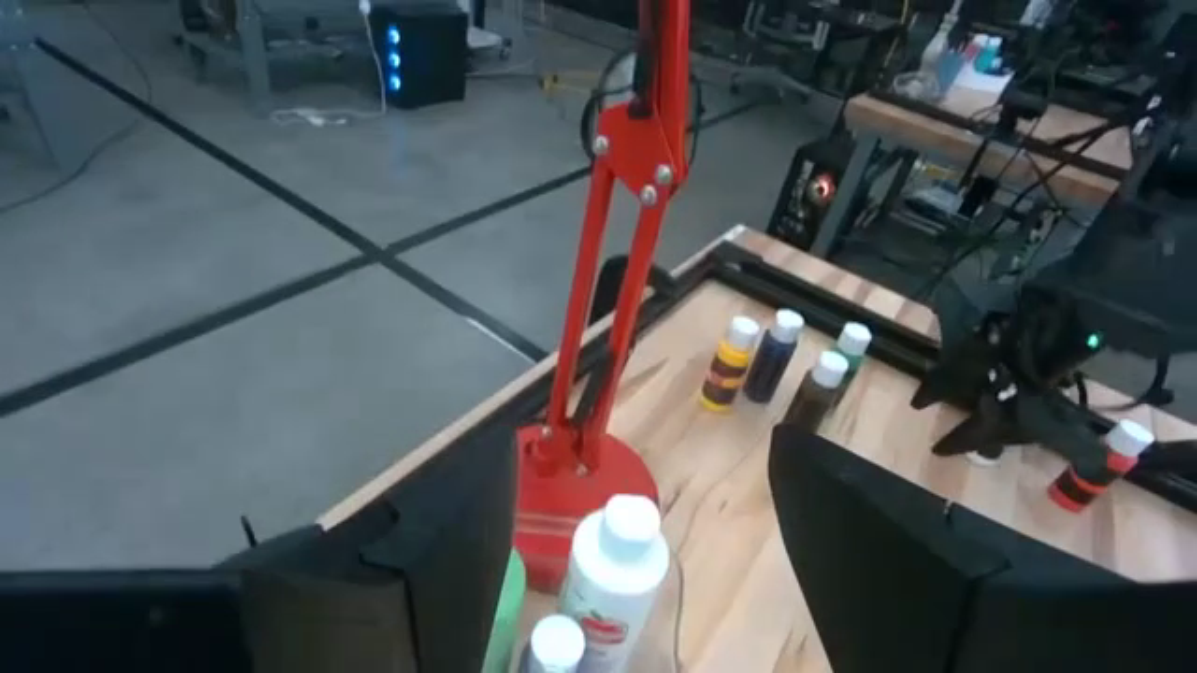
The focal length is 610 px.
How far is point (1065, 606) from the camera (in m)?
0.049
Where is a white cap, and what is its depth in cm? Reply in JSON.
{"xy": [1128, 440], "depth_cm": 54.1}
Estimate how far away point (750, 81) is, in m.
4.912
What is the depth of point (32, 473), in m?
1.352
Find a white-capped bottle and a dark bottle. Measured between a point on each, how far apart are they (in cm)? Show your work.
White-capped bottle: pixel (621, 548), depth ≈ 28.7 cm
Dark bottle: pixel (778, 344), depth ≈ 59.2 cm
Difference in the image plane ≈ 18.9 cm
Depth difference = 59.2 − 28.7 = 30.5 cm
Straight-line distance = √(difference in the image plane² + depth difference²) = √(18.9² + 30.5²) = 35.9 cm
